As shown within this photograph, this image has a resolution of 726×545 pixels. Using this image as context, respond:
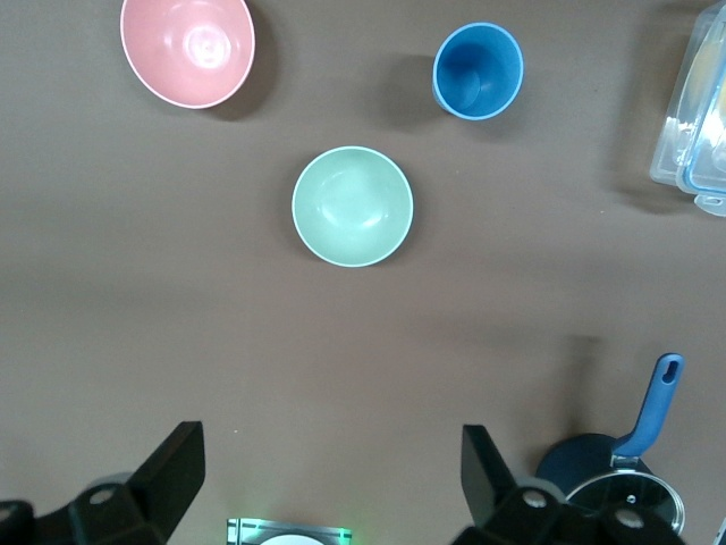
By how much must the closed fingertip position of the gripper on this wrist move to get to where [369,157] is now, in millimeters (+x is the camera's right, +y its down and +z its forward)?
(15, -190, 326)

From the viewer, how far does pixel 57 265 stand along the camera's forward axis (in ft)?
1.860

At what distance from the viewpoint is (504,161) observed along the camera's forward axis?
1.731 ft

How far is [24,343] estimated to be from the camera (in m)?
0.599

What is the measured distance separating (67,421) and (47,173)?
0.356 m

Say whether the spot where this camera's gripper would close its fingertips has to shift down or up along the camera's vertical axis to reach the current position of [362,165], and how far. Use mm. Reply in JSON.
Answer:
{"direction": "up", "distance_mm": 185}

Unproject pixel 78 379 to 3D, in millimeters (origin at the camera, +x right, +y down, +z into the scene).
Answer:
(-405, 149, 614)

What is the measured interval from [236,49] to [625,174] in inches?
18.79

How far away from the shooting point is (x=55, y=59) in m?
0.498

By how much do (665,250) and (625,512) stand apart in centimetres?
56.8

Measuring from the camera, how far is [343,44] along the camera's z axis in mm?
493

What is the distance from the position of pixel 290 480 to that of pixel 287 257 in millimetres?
348

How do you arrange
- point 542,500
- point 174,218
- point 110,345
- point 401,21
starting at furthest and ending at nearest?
point 110,345
point 174,218
point 401,21
point 542,500

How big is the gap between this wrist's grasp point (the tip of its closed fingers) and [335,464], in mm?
538

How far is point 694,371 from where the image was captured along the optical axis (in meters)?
0.603

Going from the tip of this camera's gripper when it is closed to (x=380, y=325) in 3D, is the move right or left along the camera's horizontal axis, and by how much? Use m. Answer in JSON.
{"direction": "right", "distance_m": 0.031}

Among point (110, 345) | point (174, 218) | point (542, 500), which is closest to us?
point (542, 500)

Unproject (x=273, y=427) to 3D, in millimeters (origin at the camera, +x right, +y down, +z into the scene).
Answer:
(-133, 222, 634)

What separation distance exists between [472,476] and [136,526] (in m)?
0.092

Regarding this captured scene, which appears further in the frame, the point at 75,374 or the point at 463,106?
the point at 75,374

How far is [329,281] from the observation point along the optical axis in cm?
57.2

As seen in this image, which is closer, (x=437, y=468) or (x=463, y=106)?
(x=463, y=106)

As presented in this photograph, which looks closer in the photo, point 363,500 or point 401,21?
point 401,21

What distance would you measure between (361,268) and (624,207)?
33.7cm

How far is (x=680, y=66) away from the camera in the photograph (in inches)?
19.53

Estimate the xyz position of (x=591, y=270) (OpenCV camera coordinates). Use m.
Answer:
(0.292, -0.005, 0.564)

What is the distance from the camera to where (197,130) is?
51.9cm
